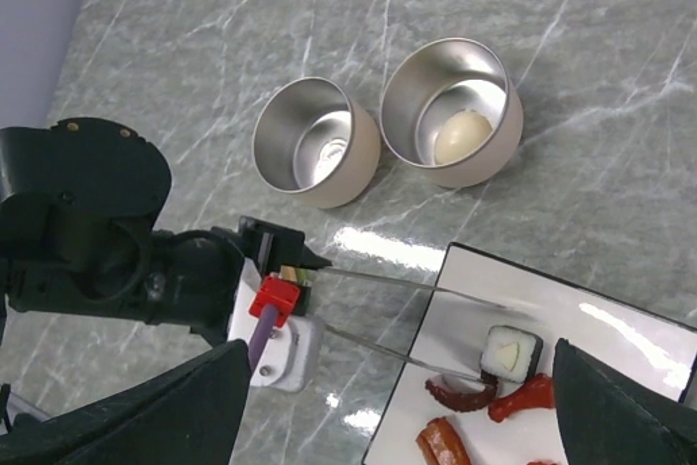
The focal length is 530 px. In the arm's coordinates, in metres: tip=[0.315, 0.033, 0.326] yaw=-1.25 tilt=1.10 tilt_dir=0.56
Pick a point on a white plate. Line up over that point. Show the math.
White plate: at (654, 350)
Where the gripper would land: (576, 370)
Error right in the picture ≈ 0.059 m
Error up in the picture ≈ 0.014 m
Picture right, in the arm's axes = (cos(yaw), sin(yaw)) = (cos(-1.25), sin(-1.25)) = (0.315, -0.949)
Picture up, in the arm's axes = (-sin(yaw), cos(yaw)) = (0.949, 0.315)
Move = error right × picture right + error up × picture up = 0.059 × (0.315, -0.949) + 0.014 × (0.949, 0.315) = (0.032, -0.052) m
Goal = tip + move = (0.315, 0.033) + (0.032, -0.052) = (0.347, -0.019) m
Length of the move = √(0.032² + (-0.052)²) = 0.061 m
Lined up already (within 0.02 m)? 0.061 ≥ 0.02, so no
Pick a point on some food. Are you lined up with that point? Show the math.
Food: at (443, 452)
Where the gripper would land: (576, 370)
Error right in the picture ≈ -0.106 m
Error up in the picture ≈ -0.067 m
Picture right, in the arm's axes = (cos(yaw), sin(yaw)) = (cos(-1.25), sin(-1.25)) = (0.315, -0.949)
Picture up, in the arm's axes = (-sin(yaw), cos(yaw)) = (0.949, 0.315)
Move = error right × picture right + error up × picture up = -0.106 × (0.315, -0.949) + (-0.067) × (0.949, 0.315) = (-0.097, 0.079) m
Goal = tip + move = (0.315, 0.033) + (-0.097, 0.079) = (0.218, 0.112) m
Length of the move = √((-0.097)² + 0.079²) = 0.125 m
Lined up (within 0.02 m)? 0.125 ≥ 0.02, so no
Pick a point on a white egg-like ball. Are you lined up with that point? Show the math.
White egg-like ball: at (465, 129)
Where the gripper would land: (576, 370)
Error right in the picture ≈ -0.076 m
Error up in the picture ≈ 0.205 m
Picture right, in the arm's axes = (cos(yaw), sin(yaw)) = (cos(-1.25), sin(-1.25)) = (0.315, -0.949)
Picture up, in the arm's axes = (-sin(yaw), cos(yaw)) = (0.949, 0.315)
Move = error right × picture right + error up × picture up = -0.076 × (0.315, -0.949) + 0.205 × (0.949, 0.315) = (0.171, 0.137) m
Goal = tip + move = (0.315, 0.033) + (0.171, 0.137) = (0.486, 0.170) m
Length of the move = √(0.171² + 0.137²) = 0.219 m
Lined up (within 0.02 m)? 0.219 ≥ 0.02, so no
